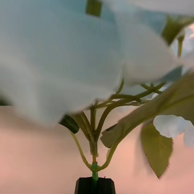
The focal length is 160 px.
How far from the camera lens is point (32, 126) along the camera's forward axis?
0.136m

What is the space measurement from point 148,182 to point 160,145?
5.2cm

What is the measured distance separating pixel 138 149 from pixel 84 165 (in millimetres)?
66

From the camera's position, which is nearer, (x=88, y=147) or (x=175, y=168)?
(x=88, y=147)

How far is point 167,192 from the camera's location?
199 mm

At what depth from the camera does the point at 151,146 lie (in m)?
0.176

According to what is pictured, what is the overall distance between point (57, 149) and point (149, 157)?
102mm

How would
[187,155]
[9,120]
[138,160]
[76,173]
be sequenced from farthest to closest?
[187,155] > [138,160] > [76,173] > [9,120]

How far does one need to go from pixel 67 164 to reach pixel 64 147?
1.7cm

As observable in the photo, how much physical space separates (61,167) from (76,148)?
0.073 ft

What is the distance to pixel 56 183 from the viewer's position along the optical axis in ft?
0.477

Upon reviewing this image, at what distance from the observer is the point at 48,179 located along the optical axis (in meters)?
0.142

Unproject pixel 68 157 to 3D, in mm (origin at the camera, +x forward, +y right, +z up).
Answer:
(150, -27, -58)

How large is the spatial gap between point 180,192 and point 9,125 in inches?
9.00

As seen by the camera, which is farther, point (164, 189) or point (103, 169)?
point (164, 189)

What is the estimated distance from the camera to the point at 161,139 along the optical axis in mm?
179

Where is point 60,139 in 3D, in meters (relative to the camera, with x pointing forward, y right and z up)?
(0.147, -0.034, -0.040)

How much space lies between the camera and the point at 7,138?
130 mm

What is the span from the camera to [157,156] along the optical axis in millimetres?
172

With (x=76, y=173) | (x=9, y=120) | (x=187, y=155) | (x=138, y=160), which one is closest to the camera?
(x=9, y=120)

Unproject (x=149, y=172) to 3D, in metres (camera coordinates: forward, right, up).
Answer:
(0.188, 0.064, -0.092)

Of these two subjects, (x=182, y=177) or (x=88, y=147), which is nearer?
(x=88, y=147)

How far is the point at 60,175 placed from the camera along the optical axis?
0.481 feet
